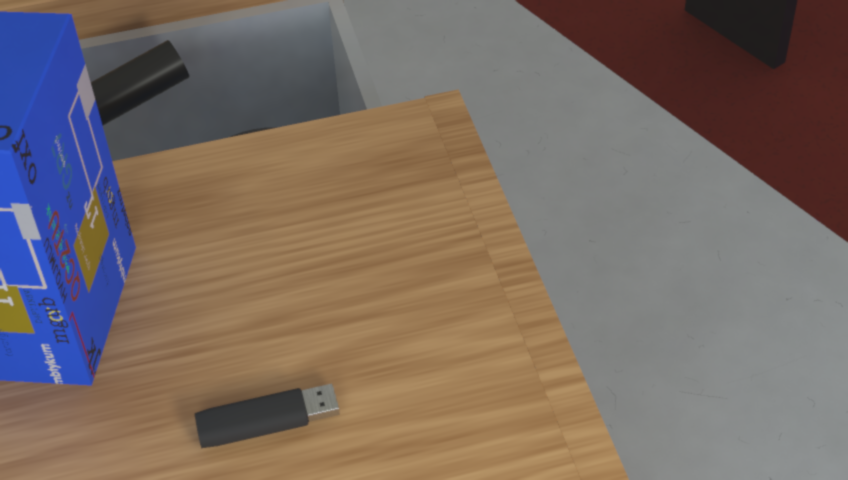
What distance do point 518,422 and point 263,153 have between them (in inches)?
7.19

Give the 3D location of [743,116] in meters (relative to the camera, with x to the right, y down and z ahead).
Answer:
(0.569, -0.220, 2.476)

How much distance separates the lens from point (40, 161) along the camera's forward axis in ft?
1.535

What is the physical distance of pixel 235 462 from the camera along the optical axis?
0.506 metres

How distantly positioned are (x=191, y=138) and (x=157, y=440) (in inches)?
12.96

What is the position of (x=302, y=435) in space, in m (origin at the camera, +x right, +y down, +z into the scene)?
(-0.045, 0.072, 0.513)

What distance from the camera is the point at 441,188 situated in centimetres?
59.9

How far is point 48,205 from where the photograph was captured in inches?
18.79

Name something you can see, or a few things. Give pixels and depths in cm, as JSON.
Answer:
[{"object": "plug", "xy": [265, 415], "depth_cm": 50.9}]

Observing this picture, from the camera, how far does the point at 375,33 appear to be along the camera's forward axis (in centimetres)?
124.0

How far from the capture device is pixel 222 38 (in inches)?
30.21

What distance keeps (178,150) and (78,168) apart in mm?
117

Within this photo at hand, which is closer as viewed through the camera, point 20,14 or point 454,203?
point 20,14

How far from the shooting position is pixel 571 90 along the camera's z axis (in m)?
1.178

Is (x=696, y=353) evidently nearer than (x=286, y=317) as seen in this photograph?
No

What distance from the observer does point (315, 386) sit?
52.8cm

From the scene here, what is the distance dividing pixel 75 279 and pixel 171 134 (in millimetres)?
309

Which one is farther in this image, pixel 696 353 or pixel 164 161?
pixel 696 353
